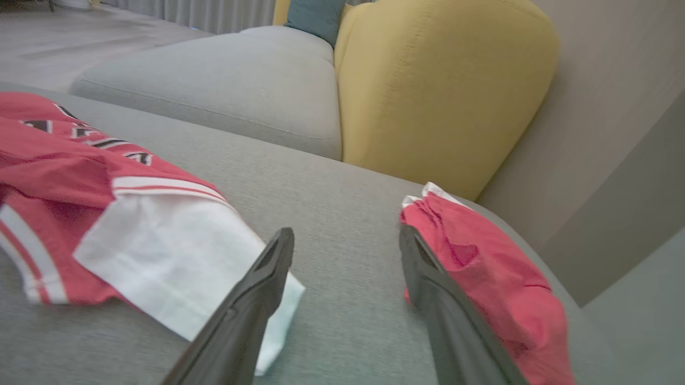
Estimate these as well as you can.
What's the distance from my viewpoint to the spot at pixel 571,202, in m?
0.416 m.
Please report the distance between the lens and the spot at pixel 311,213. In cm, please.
26.4 cm.
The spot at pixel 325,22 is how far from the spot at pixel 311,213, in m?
2.588 m.
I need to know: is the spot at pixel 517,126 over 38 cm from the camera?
Yep.
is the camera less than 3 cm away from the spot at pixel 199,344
Nope.
